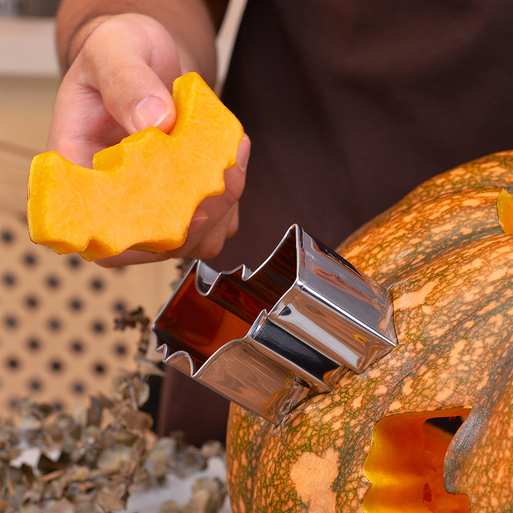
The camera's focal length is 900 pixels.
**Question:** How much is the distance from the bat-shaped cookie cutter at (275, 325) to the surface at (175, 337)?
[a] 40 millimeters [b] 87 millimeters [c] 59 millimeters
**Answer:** c

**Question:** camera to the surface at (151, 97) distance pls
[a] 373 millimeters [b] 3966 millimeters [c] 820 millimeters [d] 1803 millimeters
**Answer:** a

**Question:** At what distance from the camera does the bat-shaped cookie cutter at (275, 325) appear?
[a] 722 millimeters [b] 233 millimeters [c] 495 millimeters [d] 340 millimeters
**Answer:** d

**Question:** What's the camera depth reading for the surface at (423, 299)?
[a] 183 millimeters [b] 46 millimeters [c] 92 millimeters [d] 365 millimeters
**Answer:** d

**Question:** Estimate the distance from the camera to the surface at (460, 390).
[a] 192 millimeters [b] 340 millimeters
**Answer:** b

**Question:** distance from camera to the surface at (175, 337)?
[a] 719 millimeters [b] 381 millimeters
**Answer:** b

